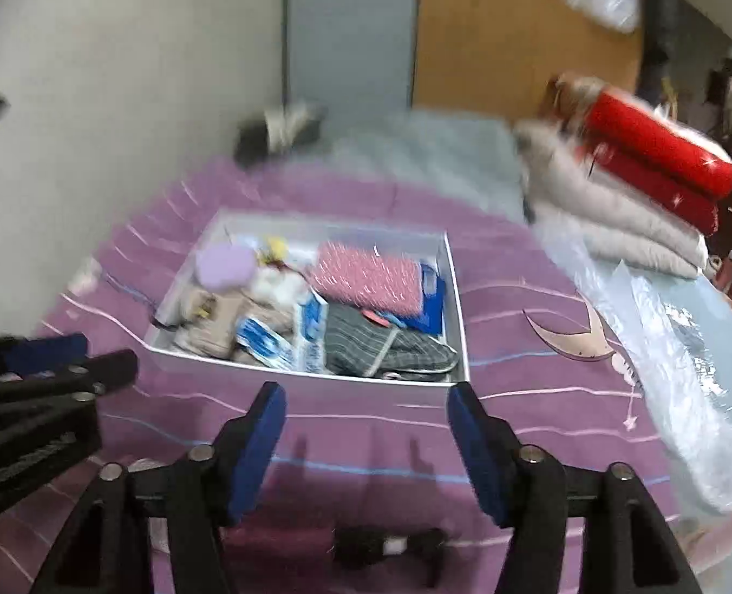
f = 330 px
[request] Estimate the camera's range to the point at (376, 285). Measure in millimeters. Answer in JSON.
[reply] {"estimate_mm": 293}
[request] Given the point at (429, 313) and the point at (518, 420), return the one closer to the camera. Answer in JSON.
[reply] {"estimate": "point at (518, 420)"}
[request] Estimate the distance from the camera to the point at (445, 296). Measure in millimeters. Answer in JSON.
[reply] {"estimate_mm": 306}
